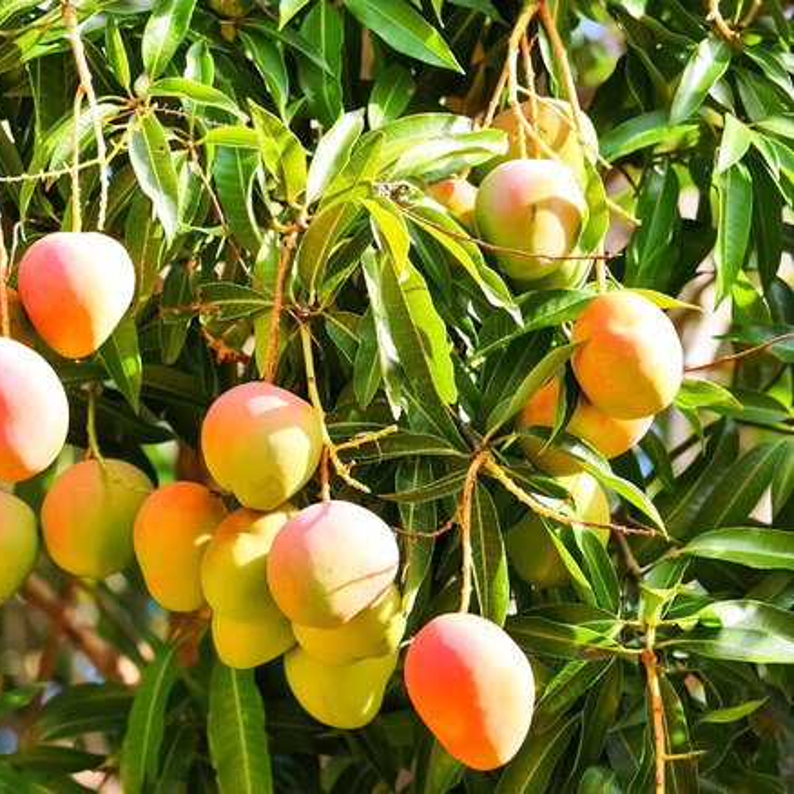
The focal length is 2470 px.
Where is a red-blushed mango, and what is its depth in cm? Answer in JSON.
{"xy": [470, 689], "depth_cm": 165.1}
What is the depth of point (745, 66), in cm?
218.2
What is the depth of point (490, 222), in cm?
187.0
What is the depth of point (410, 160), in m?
1.841
